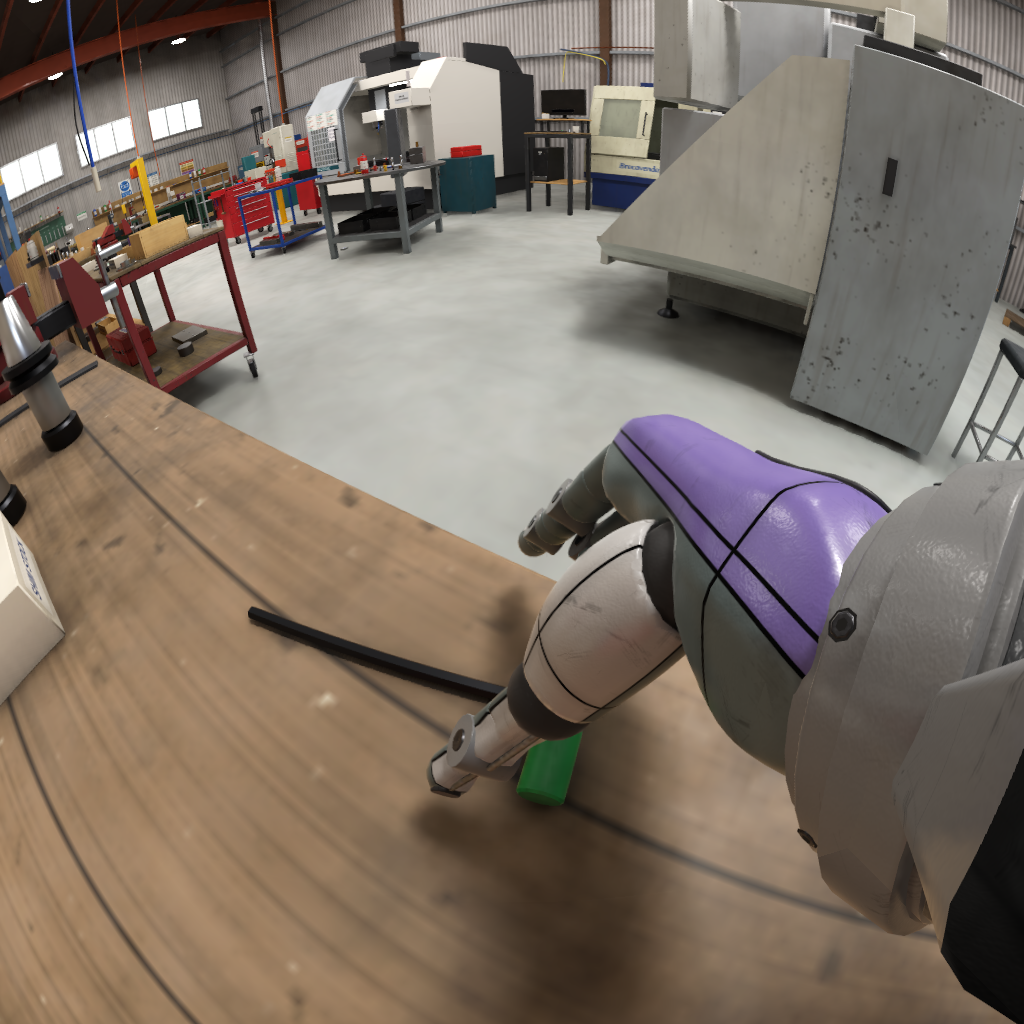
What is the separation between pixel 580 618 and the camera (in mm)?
93

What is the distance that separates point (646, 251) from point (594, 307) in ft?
2.696

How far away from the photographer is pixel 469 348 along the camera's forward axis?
7.998 feet

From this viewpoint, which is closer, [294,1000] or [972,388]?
[294,1000]

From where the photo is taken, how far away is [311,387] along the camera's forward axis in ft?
7.358

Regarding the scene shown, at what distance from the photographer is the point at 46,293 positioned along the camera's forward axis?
221.5cm

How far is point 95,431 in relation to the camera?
382 mm

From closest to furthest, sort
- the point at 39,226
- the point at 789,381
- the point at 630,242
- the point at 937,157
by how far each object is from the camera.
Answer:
the point at 937,157 → the point at 630,242 → the point at 789,381 → the point at 39,226

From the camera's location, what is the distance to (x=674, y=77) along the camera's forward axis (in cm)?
158.5

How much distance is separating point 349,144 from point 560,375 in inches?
293.89

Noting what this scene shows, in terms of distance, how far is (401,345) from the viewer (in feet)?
8.250

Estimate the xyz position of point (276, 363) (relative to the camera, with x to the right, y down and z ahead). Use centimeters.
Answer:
(-132.1, -83.3, 249.2)

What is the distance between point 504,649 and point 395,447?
1.715 meters

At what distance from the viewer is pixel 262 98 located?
979.5 cm

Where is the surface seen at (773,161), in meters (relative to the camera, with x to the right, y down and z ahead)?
(1.003, -1.344, 1.388)

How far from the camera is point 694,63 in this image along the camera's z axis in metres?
1.492

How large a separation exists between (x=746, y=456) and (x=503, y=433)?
1813mm

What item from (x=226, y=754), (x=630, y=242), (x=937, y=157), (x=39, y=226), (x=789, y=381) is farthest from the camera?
(x=39, y=226)

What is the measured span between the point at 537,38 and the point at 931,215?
30.721ft

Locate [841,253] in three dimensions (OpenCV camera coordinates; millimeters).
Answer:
(1273, -999, 1444)

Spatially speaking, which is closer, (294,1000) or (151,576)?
(294,1000)

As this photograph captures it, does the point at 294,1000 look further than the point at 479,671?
No

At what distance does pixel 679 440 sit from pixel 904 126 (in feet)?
6.857
